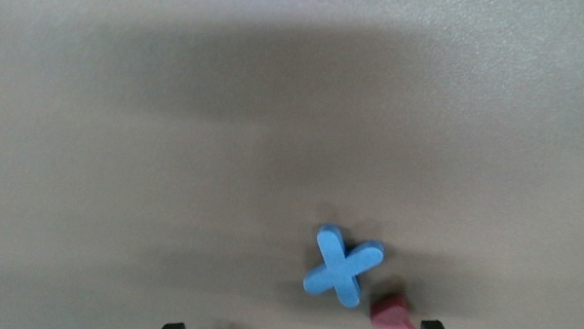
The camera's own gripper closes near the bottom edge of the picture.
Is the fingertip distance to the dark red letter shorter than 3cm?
no
